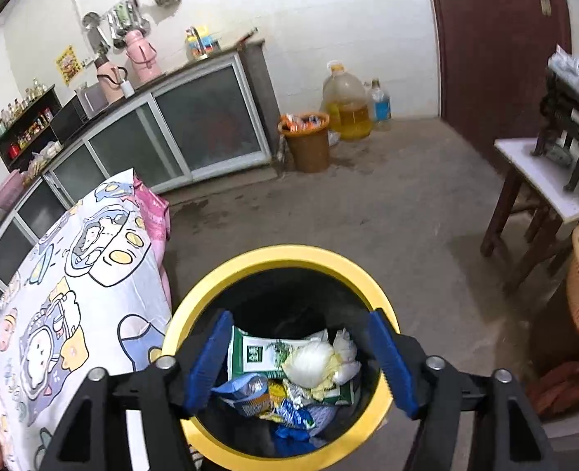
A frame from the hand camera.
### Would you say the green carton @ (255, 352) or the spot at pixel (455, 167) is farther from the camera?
Ranking the green carton @ (255, 352) and the spot at pixel (455, 167) by depth, the farther comes out as the spot at pixel (455, 167).

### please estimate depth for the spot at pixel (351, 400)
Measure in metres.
The camera is separated from the spot at pixel (351, 400) by 0.334 m.

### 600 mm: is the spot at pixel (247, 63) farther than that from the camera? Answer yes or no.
yes

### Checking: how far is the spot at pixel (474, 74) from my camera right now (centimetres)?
Relative to the camera, the spot at pixel (474, 74) sits at a depth of 90.4 cm.

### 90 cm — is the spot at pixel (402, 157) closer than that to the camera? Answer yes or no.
no

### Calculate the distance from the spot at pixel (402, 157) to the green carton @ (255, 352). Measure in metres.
The distance separating the spot at pixel (402, 157) and the green carton @ (255, 352) is roughly 1.280 m.

